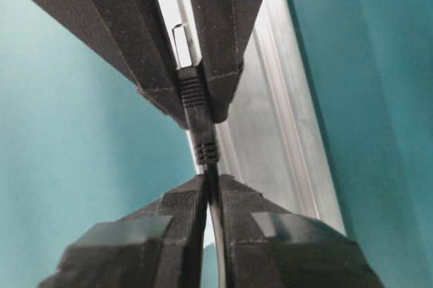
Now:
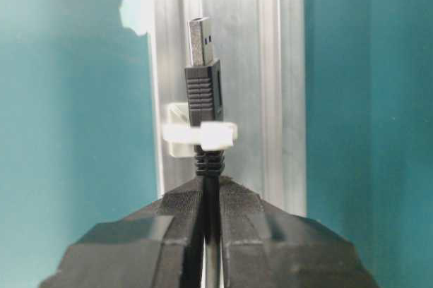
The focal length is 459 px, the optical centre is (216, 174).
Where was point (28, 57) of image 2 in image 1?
out of view
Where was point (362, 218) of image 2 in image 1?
[351, 17]
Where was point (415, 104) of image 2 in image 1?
out of view
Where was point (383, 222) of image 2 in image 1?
[373, 18]
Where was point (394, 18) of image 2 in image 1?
out of view
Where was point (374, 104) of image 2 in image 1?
out of view
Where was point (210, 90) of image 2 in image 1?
moved
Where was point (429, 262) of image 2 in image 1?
out of view
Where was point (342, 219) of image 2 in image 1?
[331, 22]
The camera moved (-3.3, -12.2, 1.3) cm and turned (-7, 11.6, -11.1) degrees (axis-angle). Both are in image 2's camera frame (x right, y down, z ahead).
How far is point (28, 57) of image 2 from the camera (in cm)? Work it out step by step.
Same point in image 1: out of view, so can't triangulate
Depth by eye ≈ 18.8 cm
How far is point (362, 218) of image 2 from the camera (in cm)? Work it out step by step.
Same point in image 1: (351, 17)
Lens distortion: small
Without the rotation = (351, 17) rotated by (7, -11.6, 11.1) degrees = (292, -19)
Shift in y = -19 - 218 = -237 px
Pixels from centre = -19 - 174 = -193 px
Depth = (focal length · move down - pixels from centre · move ahead) / shift = (459 · (-12.2) - (-193) · 1.3) / (-237) = (-5599.8 - (-250.9)) / (-237) = -5348.9 / (-237) = 22.6 cm
